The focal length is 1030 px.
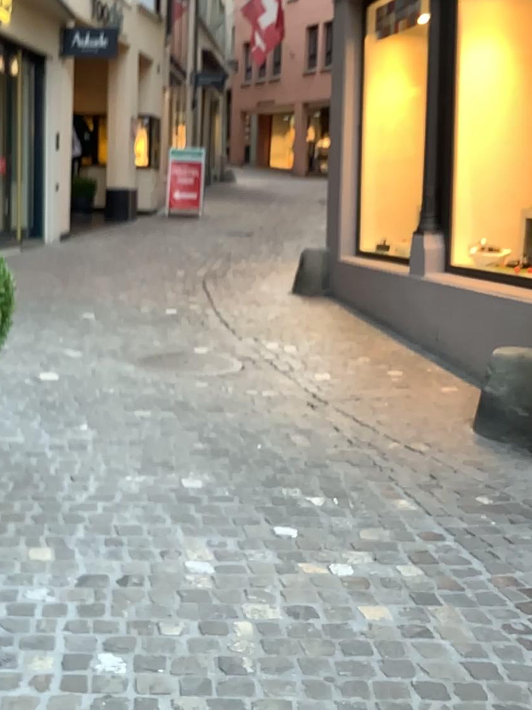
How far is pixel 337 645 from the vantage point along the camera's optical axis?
2.83 m

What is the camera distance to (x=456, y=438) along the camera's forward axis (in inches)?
193

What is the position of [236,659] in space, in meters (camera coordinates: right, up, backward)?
(-0.08, -0.78, -2.70)

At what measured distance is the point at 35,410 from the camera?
191 inches

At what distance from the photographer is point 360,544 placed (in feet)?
11.8

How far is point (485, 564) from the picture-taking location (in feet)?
11.5

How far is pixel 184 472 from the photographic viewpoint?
13.7ft

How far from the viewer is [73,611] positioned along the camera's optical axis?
2.89 m

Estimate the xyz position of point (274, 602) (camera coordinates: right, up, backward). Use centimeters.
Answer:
(2, -72, -307)

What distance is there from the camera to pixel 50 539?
3391 mm

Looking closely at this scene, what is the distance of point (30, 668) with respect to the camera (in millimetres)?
2566

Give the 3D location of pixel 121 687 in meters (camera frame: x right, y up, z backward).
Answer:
(-0.35, -0.80, -2.51)
